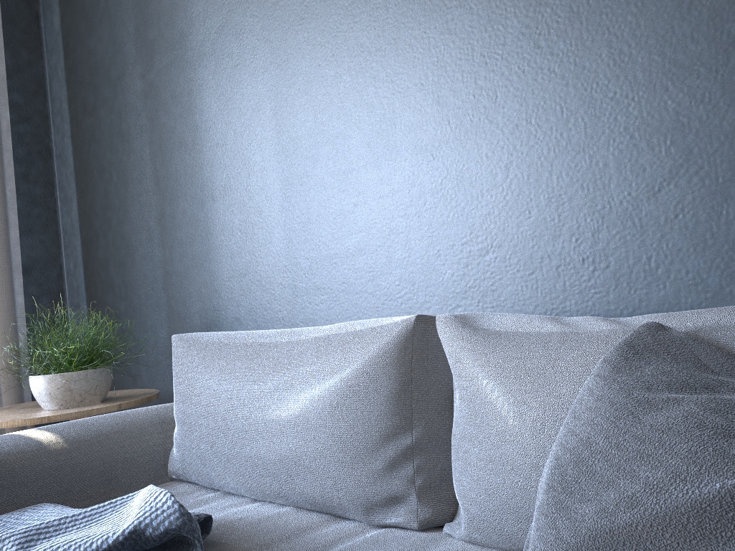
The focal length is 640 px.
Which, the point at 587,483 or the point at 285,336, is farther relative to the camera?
the point at 285,336

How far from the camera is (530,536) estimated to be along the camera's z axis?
2.48ft

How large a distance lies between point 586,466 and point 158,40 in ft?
7.06

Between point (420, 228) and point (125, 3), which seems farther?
point (125, 3)

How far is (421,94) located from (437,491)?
885 mm

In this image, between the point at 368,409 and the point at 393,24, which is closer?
the point at 368,409

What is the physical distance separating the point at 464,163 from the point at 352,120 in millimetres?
372

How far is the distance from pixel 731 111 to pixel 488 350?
1.88 ft

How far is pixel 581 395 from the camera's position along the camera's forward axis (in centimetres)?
78

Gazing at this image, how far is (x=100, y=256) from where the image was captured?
2.65m

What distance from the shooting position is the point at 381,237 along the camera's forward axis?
5.22 feet

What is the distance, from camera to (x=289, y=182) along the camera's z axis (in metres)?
1.82

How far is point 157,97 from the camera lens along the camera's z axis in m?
2.29

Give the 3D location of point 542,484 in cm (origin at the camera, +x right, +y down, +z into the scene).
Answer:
(20, 23, 74)

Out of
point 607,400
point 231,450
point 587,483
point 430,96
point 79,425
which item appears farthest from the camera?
point 79,425

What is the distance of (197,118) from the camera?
83.5 inches

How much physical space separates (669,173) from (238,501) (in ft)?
3.61

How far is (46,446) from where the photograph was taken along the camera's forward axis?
4.99ft

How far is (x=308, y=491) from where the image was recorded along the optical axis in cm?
122

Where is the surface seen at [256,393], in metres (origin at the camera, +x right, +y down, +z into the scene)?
(-0.23, 0.23, 1.34)

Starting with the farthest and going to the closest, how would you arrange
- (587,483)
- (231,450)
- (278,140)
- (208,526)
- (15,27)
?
(15,27) > (278,140) > (231,450) > (208,526) > (587,483)

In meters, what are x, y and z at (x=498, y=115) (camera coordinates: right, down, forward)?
(0.28, -0.36, 1.35)

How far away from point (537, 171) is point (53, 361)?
4.60ft
